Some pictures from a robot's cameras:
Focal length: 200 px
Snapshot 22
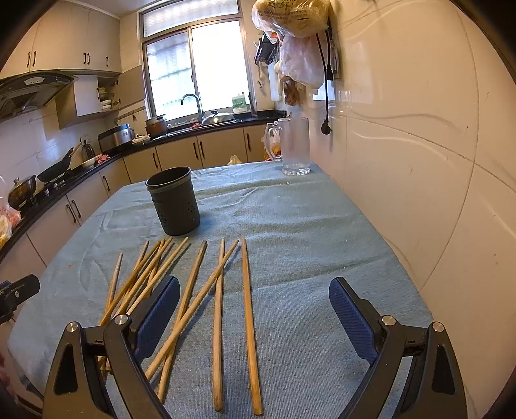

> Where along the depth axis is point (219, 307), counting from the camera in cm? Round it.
~20 centimeters
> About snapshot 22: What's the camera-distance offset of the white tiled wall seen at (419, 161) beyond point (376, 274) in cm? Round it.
~5 centimeters
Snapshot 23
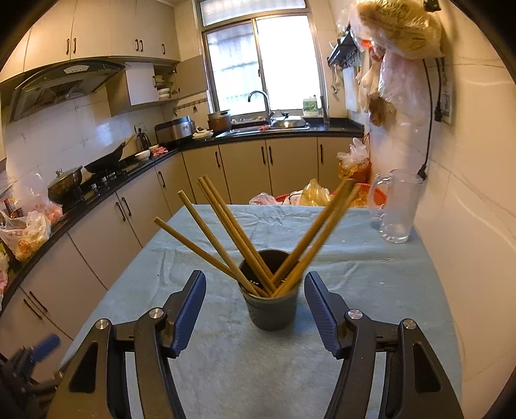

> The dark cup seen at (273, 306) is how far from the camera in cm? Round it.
~22 centimeters
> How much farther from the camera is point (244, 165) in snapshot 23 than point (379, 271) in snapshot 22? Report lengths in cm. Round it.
128 centimeters
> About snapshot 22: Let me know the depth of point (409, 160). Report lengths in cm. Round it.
~29 centimeters
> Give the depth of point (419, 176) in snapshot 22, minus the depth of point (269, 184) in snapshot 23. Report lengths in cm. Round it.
-127 centimeters
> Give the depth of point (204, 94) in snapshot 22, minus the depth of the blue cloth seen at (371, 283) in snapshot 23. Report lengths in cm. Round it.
145 centimeters
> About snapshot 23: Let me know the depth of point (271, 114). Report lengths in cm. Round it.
~164 centimeters
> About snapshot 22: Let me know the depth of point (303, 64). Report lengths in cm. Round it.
~55 centimeters
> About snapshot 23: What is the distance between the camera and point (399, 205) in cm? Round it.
~34 centimeters
